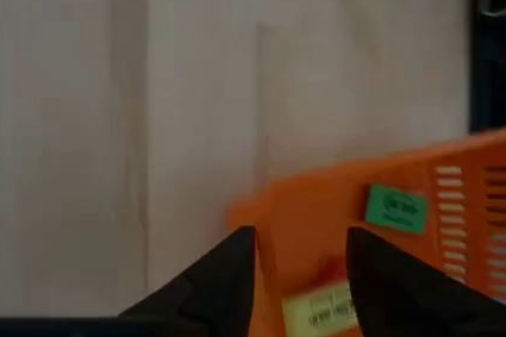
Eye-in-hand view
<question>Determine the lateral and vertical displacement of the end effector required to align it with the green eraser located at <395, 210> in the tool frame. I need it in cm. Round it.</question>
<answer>5cm right, then 3cm down</answer>
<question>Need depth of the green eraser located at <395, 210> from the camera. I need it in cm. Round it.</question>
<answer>around 21cm</answer>
